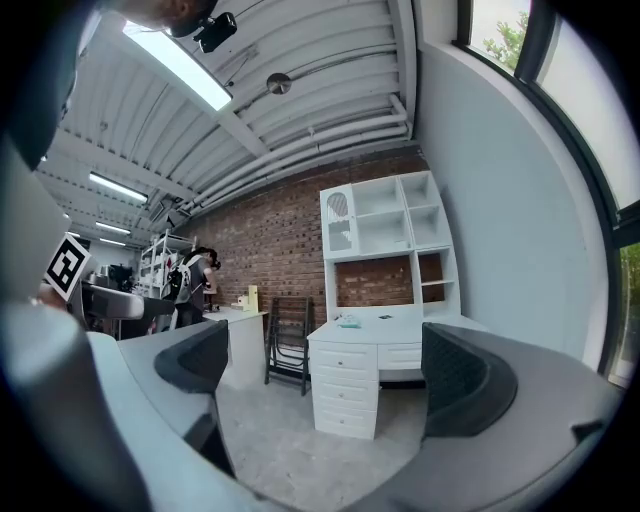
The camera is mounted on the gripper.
- Check the photo: how much farther is point column 239, row 227 than the pouch near column 348, row 320? In centimetres, please.
- 116 centimeters
- Please give distance of point column 448, row 221 from point column 369, row 174. In centimetres, please.
- 97 centimeters
- Point column 205, row 244 farther than point column 369, row 174 by? In centimetres, please.
- 92 centimeters
- From the camera, how far is point column 209, row 163? In centimetres, please.
- 189 centimeters
- Tell me the distance from the viewpoint to point column 336, row 152. In centimetres, please.
- 158 centimeters
